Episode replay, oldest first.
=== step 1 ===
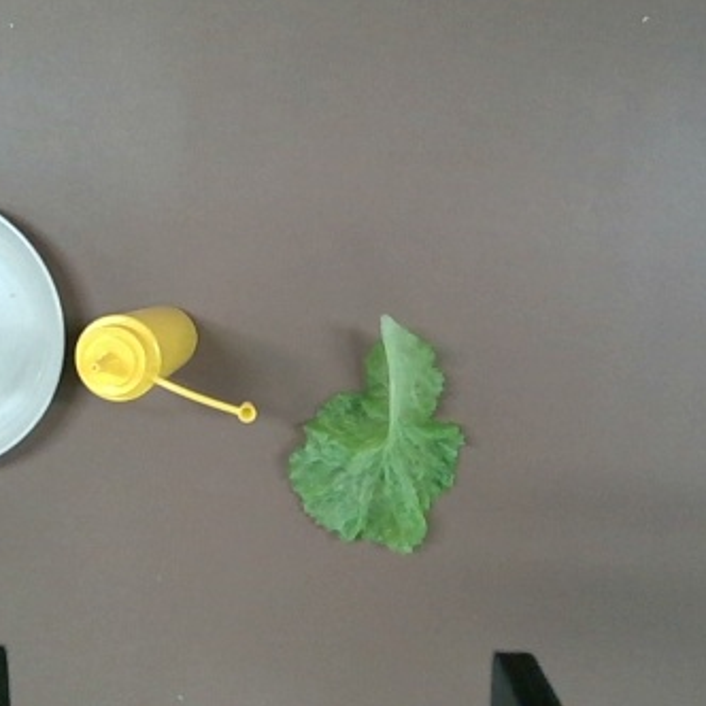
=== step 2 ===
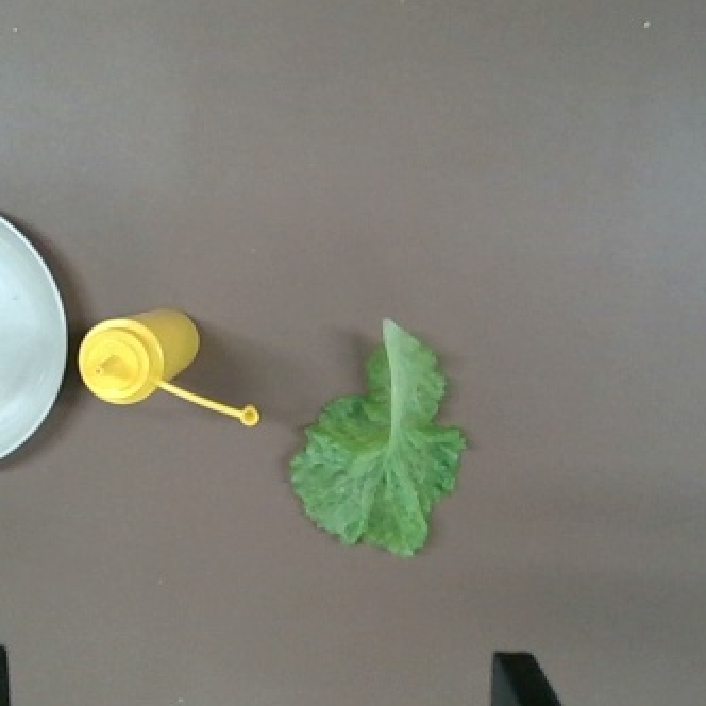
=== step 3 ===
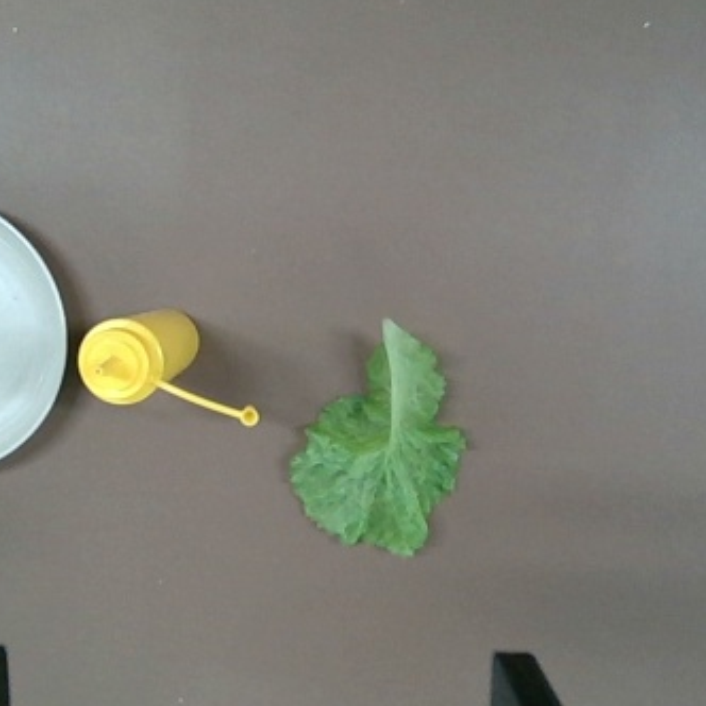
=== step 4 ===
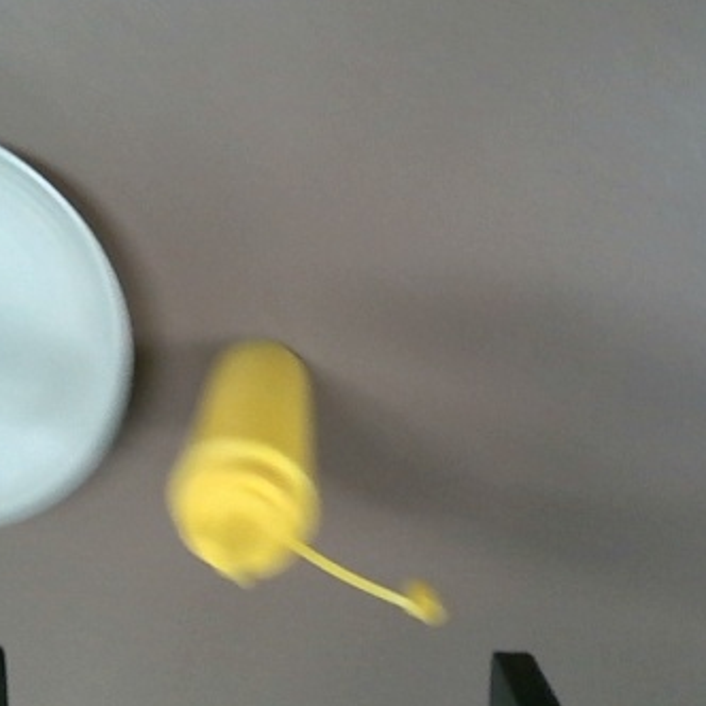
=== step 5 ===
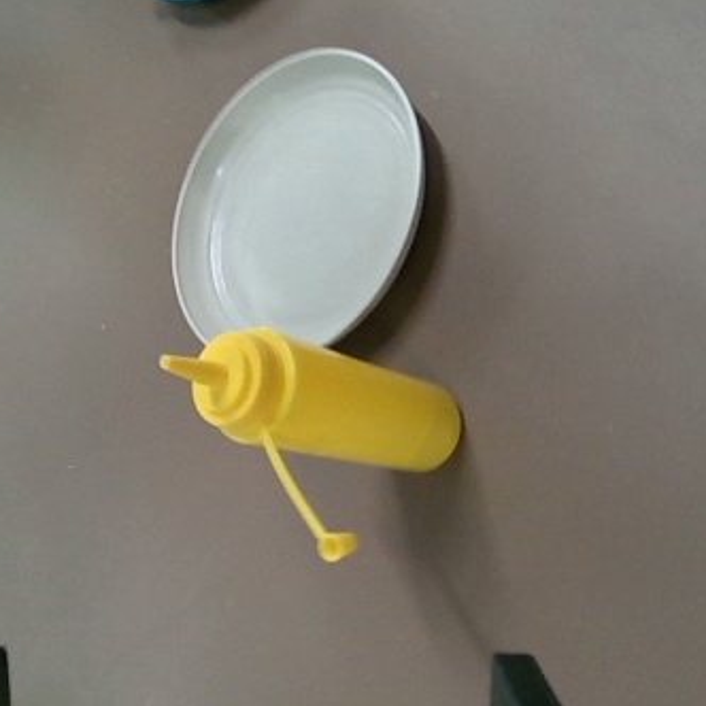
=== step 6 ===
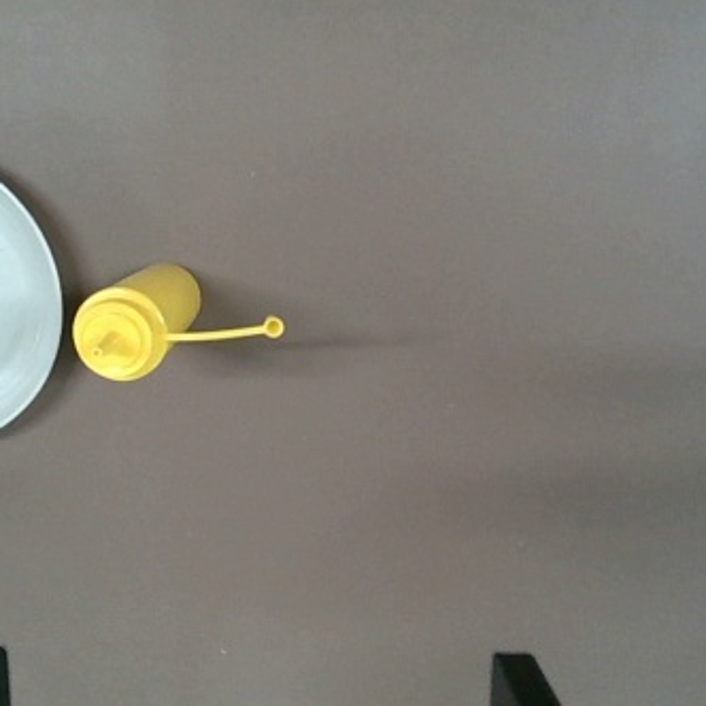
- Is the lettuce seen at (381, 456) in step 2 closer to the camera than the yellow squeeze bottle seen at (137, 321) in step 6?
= no
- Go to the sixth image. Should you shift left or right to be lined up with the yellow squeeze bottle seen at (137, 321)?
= left
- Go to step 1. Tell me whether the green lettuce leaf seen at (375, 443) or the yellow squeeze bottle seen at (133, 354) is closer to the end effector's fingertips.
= yellow squeeze bottle
